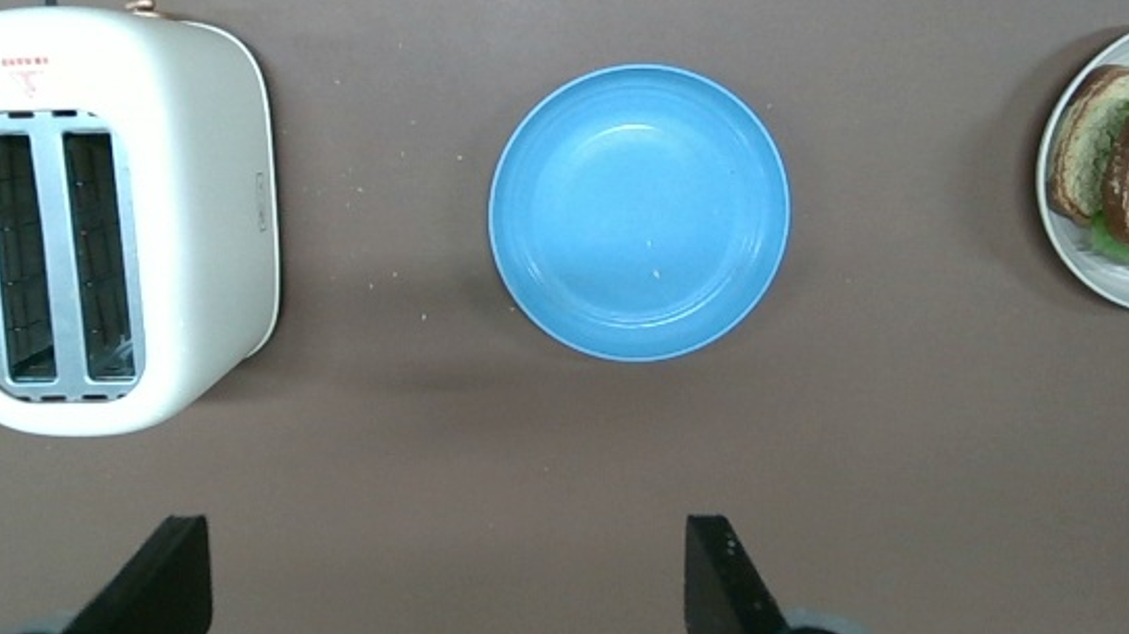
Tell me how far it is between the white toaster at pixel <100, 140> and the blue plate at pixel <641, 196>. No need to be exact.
around 33 cm
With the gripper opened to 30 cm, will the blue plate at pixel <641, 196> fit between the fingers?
yep
